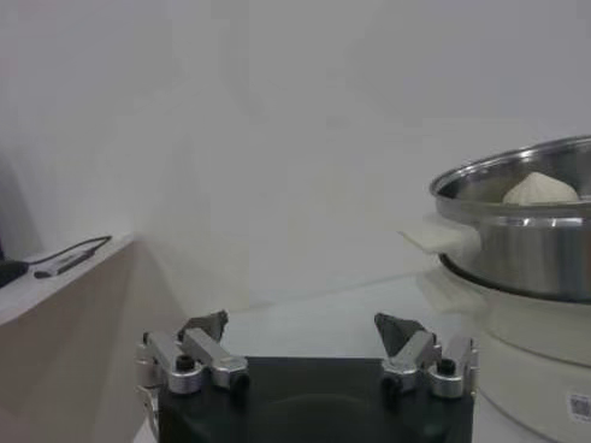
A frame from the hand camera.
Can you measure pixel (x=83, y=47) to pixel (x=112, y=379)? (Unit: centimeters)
66.4 centimeters.
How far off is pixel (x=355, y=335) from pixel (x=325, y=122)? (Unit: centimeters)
35.8 centimeters.
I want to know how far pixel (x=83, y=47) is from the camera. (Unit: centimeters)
68.7 centimeters.
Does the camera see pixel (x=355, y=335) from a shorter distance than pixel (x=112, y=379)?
Yep.
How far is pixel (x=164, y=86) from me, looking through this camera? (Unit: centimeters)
69.3 centimeters.
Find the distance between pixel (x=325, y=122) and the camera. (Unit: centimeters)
69.1 centimeters.
